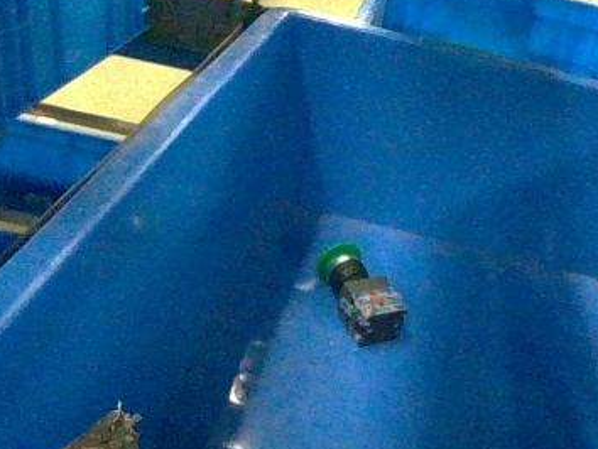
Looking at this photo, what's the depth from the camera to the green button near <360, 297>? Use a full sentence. The distance between the lens and the green button near <360, 297> is 0.471 m.
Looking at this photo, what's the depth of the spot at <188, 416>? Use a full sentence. The distance between the lens and the spot at <188, 416> is 0.402 m.
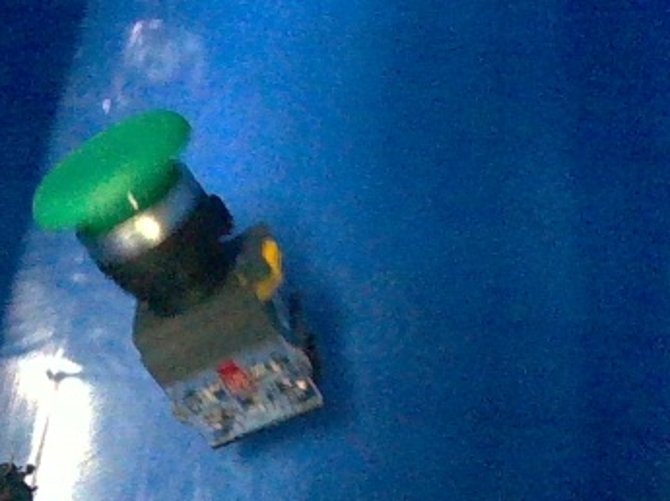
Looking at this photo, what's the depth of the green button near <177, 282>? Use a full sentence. The distance between the lens and the green button near <177, 282> is 0.161 m.
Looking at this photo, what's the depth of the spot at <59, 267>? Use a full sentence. The distance between the lens and the spot at <59, 267> is 0.238 m.
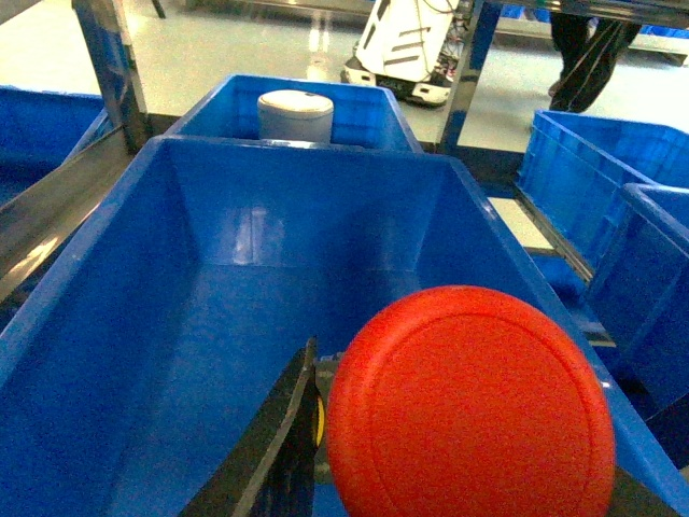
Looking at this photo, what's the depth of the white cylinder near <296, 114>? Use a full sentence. The distance between the lens and the white cylinder near <296, 114> is 0.800 m.
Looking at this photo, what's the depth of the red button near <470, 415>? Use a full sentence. The distance between the lens and the red button near <470, 415> is 0.060 m.
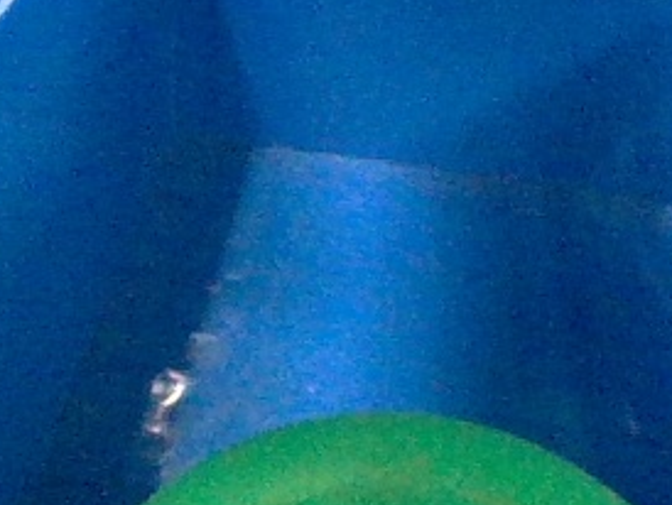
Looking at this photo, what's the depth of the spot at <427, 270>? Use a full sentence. The distance between the lens and the spot at <427, 270> is 0.489 m.
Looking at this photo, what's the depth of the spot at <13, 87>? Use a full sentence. The distance between the lens and the spot at <13, 87> is 0.292 m.
